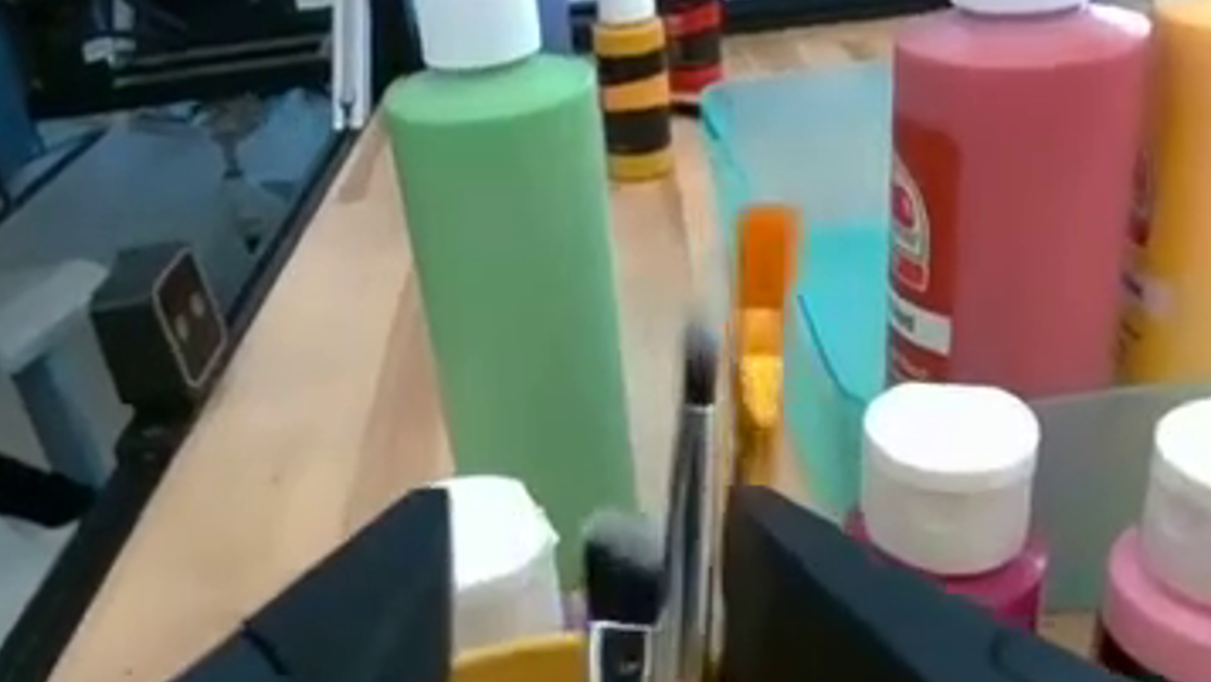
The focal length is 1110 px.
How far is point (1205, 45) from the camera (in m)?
0.218
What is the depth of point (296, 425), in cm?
39.7
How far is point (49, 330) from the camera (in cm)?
65.1
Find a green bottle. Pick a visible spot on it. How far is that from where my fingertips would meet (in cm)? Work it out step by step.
Where the fingertips would meet: pixel (612, 540), depth ~ 10.9 cm
Green bottle: pixel (493, 120), depth ~ 23.9 cm
Forward = object depth - fingertip depth = 23.9 - 10.9 = 13.0 cm
Right of the fingertips ~ -1.3 cm
Down from the fingertips ~ -6.9 cm
Straight-line distance = sqrt(forward**2 + right**2 + down**2) = sqrt(13.0**2 + (-1.3)**2 + (-6.9)**2) = 14.8 cm
